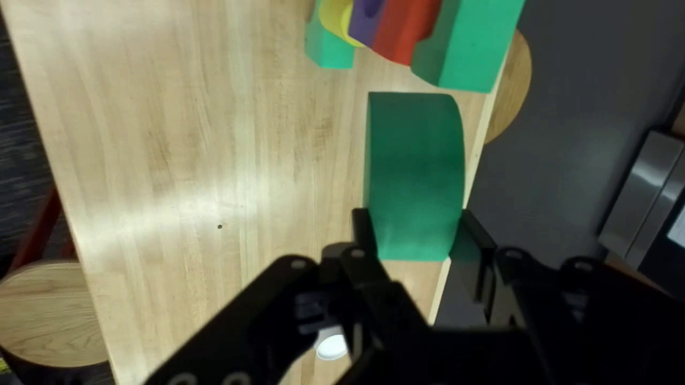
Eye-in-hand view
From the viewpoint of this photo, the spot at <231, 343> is nine centimetres away.
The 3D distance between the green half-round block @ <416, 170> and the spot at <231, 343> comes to ten centimetres.
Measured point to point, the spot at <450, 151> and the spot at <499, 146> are two hundred thirteen centimetres apart.
